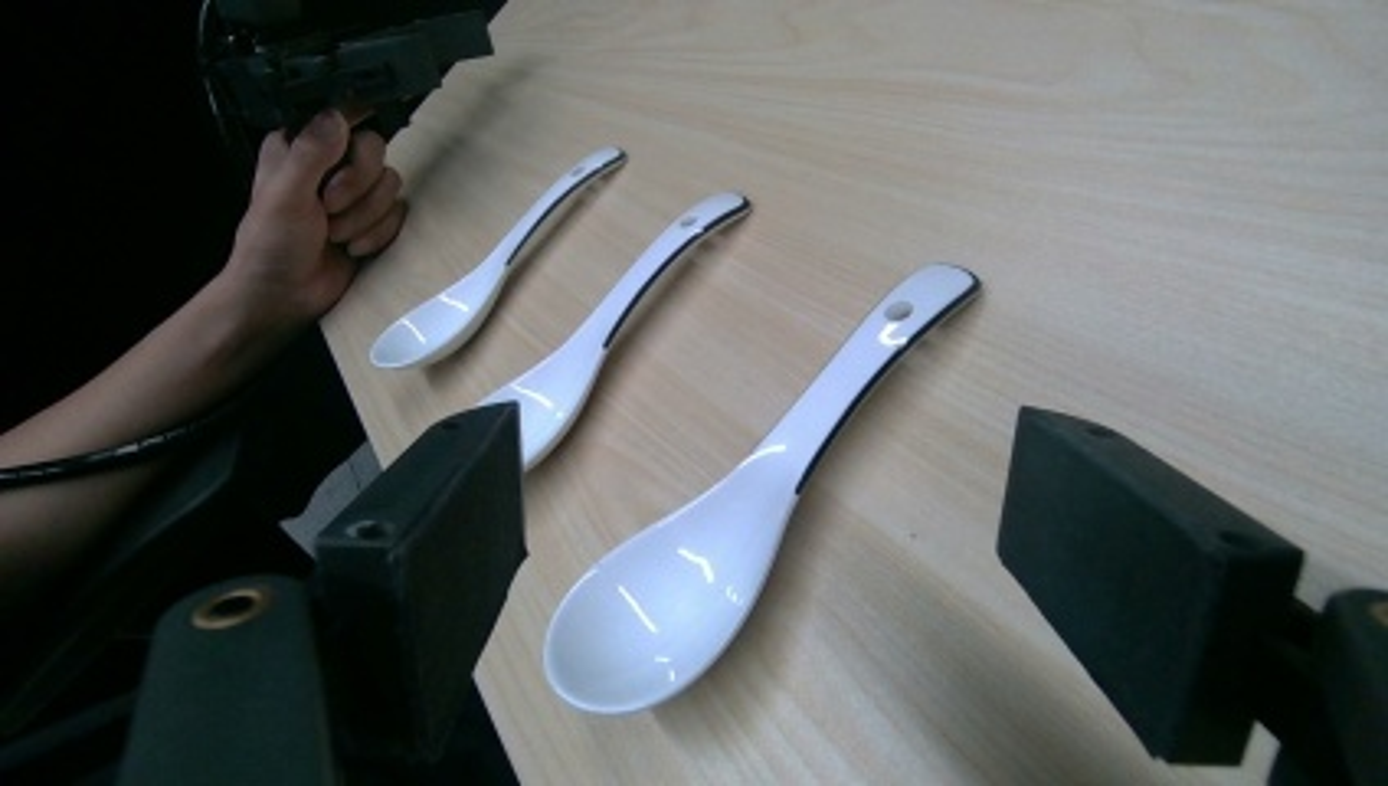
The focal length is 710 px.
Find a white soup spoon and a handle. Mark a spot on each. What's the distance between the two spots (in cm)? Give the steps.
White soup spoon: pixel (653, 614), depth ≈ 15.8 cm
Handle: pixel (937, 286), depth ≈ 17.0 cm
Offset across the image ≈ 10.1 cm
Depth offset = 17.0 - 15.8 = 1.2 cm
Distance = √(offset across the image² + depth offset²) = √(10.1² + 1.2²) = 10.2 cm
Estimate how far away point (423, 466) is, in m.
0.079
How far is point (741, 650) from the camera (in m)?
0.160
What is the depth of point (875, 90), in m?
0.229
